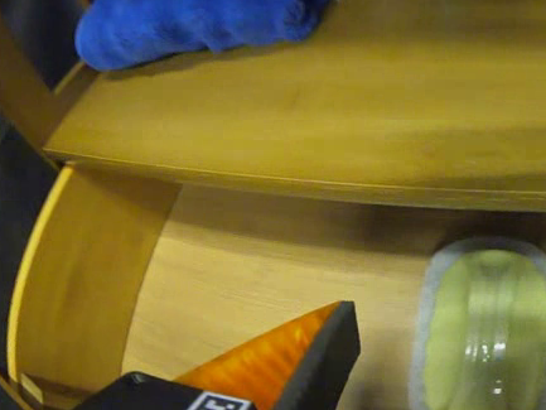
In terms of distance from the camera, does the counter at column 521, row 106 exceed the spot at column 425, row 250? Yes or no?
No
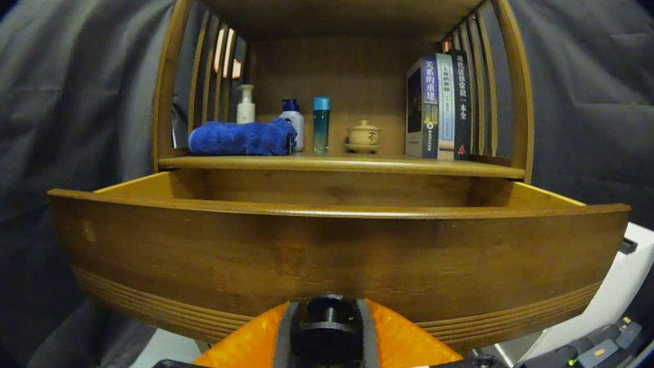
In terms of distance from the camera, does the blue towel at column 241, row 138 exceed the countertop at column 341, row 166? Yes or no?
Yes
